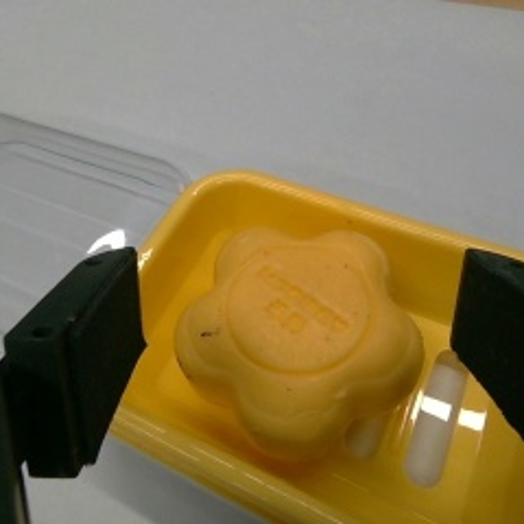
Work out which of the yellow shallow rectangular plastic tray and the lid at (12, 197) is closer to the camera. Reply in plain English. The yellow shallow rectangular plastic tray is closest.
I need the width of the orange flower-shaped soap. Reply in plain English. That'd be about 5.8 centimetres.
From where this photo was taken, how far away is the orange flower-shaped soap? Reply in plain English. Roughly 11.6 centimetres from the viewpoint.
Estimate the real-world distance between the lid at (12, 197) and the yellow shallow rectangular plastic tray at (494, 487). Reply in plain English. Straight line: 21.7 centimetres.
